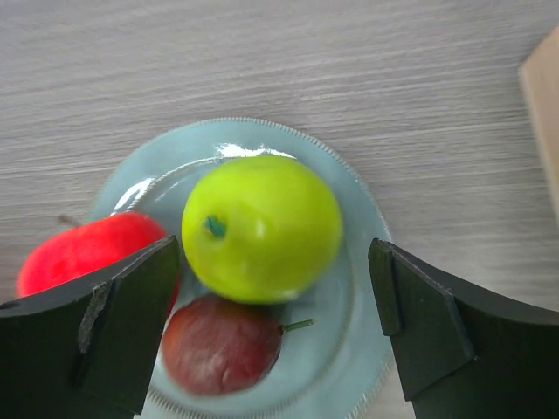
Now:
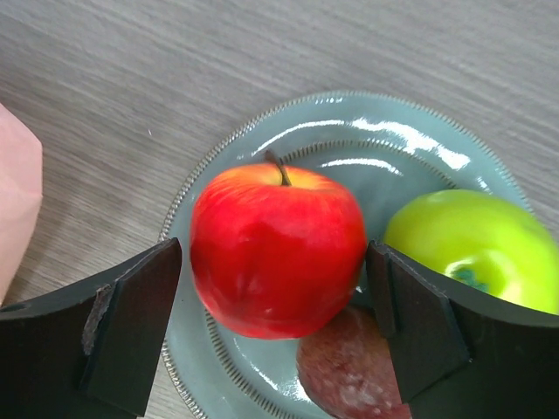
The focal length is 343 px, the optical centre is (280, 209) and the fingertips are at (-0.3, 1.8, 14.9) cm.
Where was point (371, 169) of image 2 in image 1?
[192, 180]
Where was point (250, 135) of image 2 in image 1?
[99, 207]
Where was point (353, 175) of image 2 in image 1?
[182, 191]
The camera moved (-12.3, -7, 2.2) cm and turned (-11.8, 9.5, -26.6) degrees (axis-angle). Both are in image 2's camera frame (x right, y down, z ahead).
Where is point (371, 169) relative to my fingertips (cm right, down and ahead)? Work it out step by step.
In image 1: (192, 180)
Lens distortion: small
Corrected for the turn = (192, 180) rotated by (11.8, -9.5, 26.6) degrees = (166, 50)
Shift in x = 166 − 371 = -205 px
Pixels from centre = 166 − 280 = -114 px
Depth = (focal length × move right − pixels from centre × move ahead) / shift = (343 × (-12.3) − (-114) × 2.2) / (-205) = (-4218.9 − (-250.8)) / (-205) = -3968.1 / (-205) = 19.4 cm
Right of the camera = (x − centre x) × depth / focal length = (371 − 280) × 19.4 / 343 = 5.1 cm
Down from the camera = (y − centre y) × depth / focal length = (169 − 209) × 19.4 / 343 = -2.3 cm
Offset = (right, down, depth) − fingertips = (5.1, -2.3, 19.4) − (-0.3, 1.8, 14.9) = (5.4, -4.1, 4.5) cm
Would closing now pinch that exact spot? no
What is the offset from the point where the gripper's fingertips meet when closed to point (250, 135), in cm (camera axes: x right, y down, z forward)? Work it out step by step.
In image 1: (99, 207)
Lens distortion: small
Corrected for the turn = (99, 207) rotated by (11.8, -9.5, 26.6) degrees = (50, 23)
Shift in x = 50 − 250 = -200 px
Pixels from centre = 50 − 280 = -230 px
Depth = (focal length × move right − pixels from centre × move ahead) / shift = (343 × (-12.3) − (-230) × 2.2) / (-200) = (-4218.9 − (-506)) / (-200) = -3712.9 / (-200) = 18.6 cm
Right of the camera = (x − centre x) × depth / focal length = (250 − 280) × 18.6 / 343 = -1.6 cm
Down from the camera = (y − centre y) × depth / focal length = (135 − 209) × 18.6 / 343 = -4.0 cm
Offset = (right, down, depth) − fingertips = (-1.6, -4.0, 18.6) − (-0.3, 1.8, 14.9) = (-1.3, -5.8, 3.7) cm
Would closing now pinch that exact spot? no
